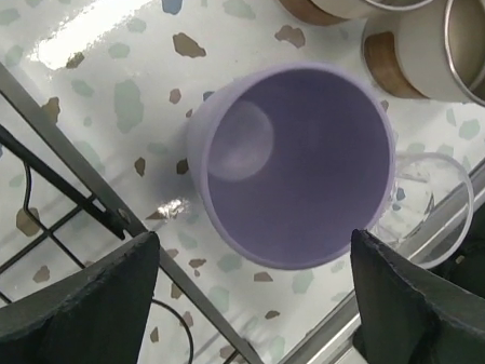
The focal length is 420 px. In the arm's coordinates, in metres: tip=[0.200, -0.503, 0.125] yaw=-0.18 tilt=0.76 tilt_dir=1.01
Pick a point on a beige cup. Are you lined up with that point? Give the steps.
Beige cup: pixel (482, 45)
Where the gripper would land, going straight down: (240, 222)
Error right in the picture ~ 0.168 m
Error up in the picture ~ 0.084 m
Picture right, in the arm's axes = (cos(yaw), sin(yaw)) = (cos(-0.18), sin(-0.18)) = (0.984, -0.179)
Picture up, in the arm's axes = (-sin(yaw), cos(yaw)) = (0.179, 0.984)
Move = error right * picture right + error up * picture up = 0.168 * (0.984, -0.179) + 0.084 * (0.179, 0.984) = (0.180, 0.053) m
Goal = tip + move = (0.200, -0.503) + (0.180, 0.053) = (0.380, -0.450) m
Distance to move = sqrt(0.180**2 + 0.053**2) = 0.188 m
Lined up (within 0.02 m)? 0.188 >= 0.02, so no
